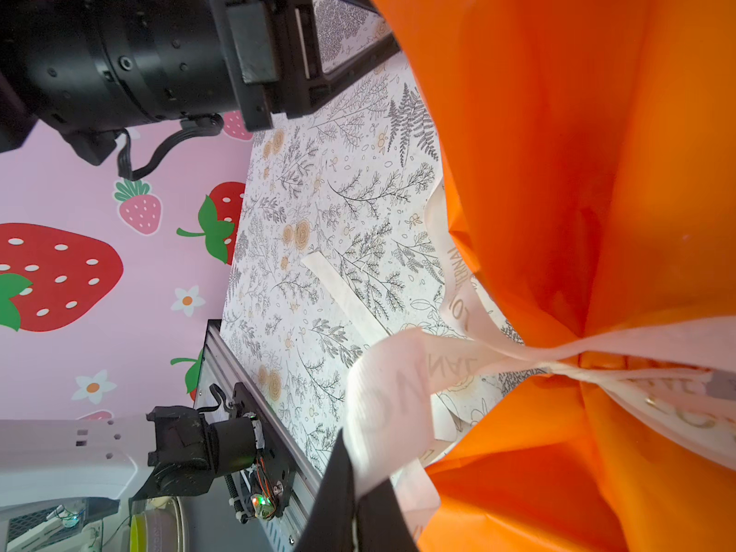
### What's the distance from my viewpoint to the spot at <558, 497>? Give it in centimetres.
13.6 centimetres

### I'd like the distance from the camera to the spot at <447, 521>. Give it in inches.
5.7 inches

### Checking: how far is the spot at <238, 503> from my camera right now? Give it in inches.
17.2 inches

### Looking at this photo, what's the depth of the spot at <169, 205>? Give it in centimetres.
57.0 centimetres

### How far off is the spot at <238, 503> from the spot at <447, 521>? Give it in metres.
0.416 metres

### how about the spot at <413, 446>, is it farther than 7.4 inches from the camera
nope

